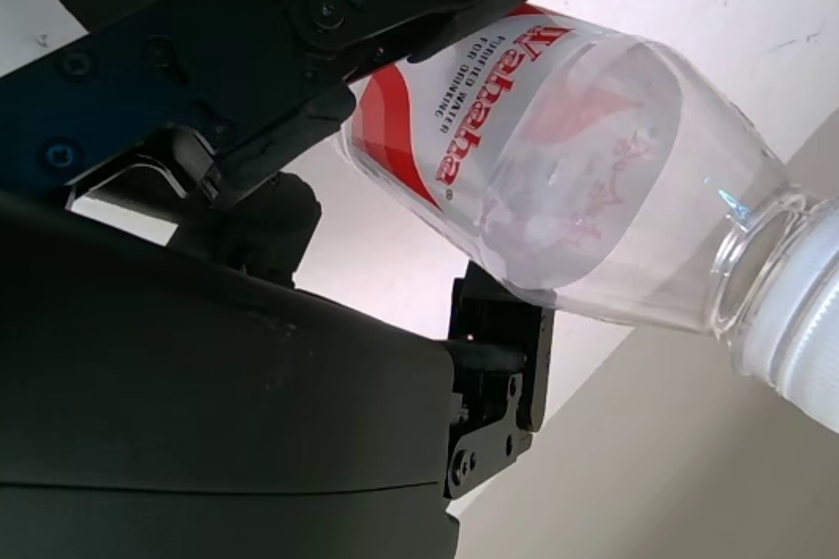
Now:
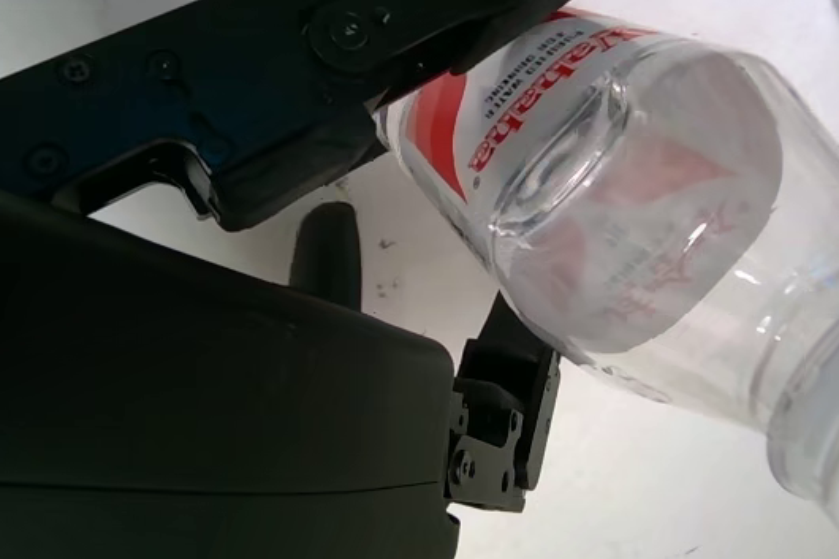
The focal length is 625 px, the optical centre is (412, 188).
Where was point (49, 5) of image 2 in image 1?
out of view
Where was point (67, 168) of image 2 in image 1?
on the gripper
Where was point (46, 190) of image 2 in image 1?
on the gripper
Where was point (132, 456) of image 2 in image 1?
on the gripper
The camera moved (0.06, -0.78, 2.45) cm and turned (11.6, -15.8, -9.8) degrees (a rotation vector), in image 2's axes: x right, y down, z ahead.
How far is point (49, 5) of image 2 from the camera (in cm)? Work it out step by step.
In image 1: out of view, so can't triangulate
Estimated depth ≈ 16.9 cm
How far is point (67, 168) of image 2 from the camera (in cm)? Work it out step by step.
In image 1: it moves with the camera, so can't triangulate
Estimated depth ≈ 6.7 cm
